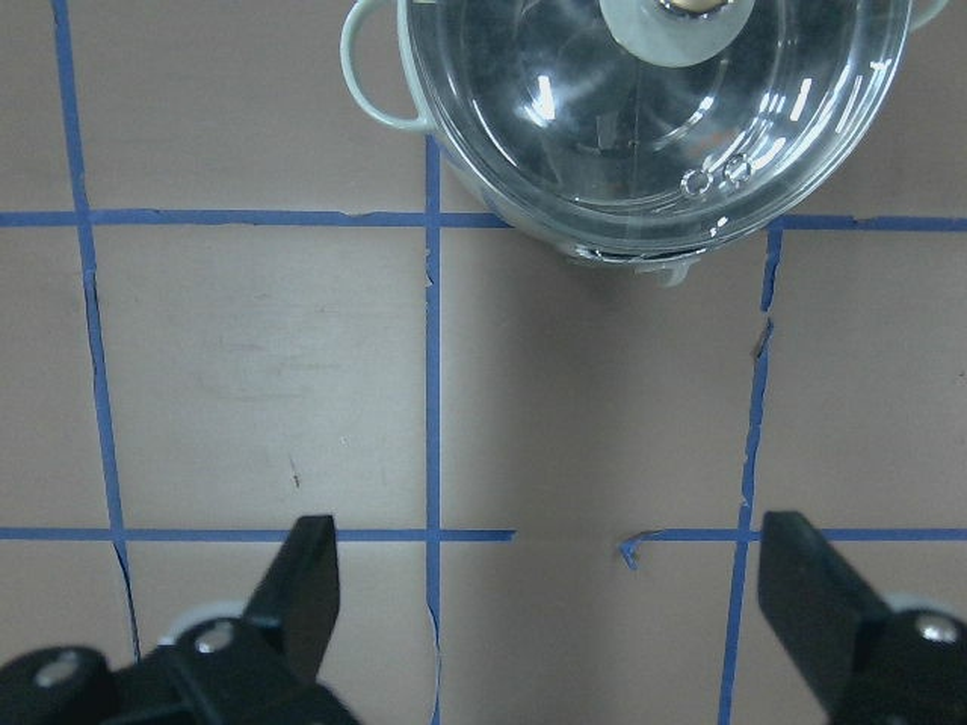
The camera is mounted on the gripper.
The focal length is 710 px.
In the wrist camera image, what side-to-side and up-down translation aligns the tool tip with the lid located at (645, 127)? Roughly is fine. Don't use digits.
Seven centimetres right, then twelve centimetres up
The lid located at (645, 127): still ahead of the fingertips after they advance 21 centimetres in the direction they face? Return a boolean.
True
